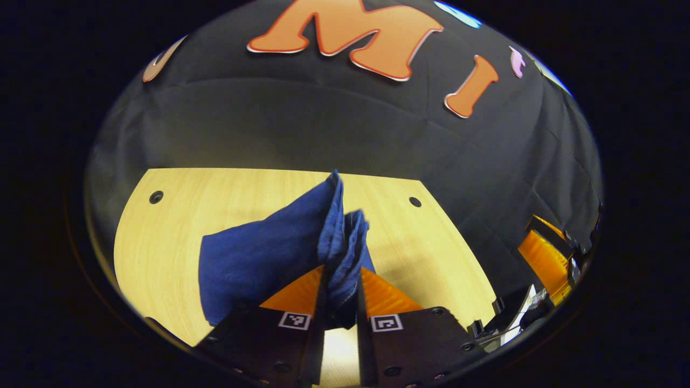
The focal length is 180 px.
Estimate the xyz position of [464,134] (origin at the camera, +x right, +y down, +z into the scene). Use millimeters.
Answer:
(491, -292, 541)

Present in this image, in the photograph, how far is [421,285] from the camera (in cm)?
36.6

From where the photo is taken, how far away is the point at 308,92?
0.319m

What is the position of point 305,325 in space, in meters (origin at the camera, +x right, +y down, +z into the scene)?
(-0.018, 0.065, 0.056)

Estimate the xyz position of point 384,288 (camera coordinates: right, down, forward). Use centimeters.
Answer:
(2.6, 6.9, 10.0)

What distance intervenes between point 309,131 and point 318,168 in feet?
0.587

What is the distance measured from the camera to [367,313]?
7.1 cm

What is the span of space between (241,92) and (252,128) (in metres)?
0.125

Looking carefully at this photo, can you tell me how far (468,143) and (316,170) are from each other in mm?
670

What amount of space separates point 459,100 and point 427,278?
63.3 centimetres

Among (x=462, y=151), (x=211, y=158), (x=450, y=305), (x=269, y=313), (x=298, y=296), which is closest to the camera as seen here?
(x=269, y=313)

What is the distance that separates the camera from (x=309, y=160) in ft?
1.790

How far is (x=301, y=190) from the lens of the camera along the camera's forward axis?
539mm

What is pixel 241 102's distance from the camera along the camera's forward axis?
0.987 feet

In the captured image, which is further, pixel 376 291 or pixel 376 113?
pixel 376 113

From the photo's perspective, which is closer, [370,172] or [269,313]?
[269,313]

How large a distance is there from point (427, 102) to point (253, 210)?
1.992 feet

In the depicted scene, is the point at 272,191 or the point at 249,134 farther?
the point at 272,191

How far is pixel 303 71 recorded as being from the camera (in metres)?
0.267

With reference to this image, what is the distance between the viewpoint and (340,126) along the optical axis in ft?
1.436

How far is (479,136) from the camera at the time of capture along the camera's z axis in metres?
0.556

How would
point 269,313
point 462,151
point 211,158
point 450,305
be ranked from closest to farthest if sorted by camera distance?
point 269,313
point 450,305
point 211,158
point 462,151

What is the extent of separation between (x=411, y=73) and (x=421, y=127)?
0.227 m
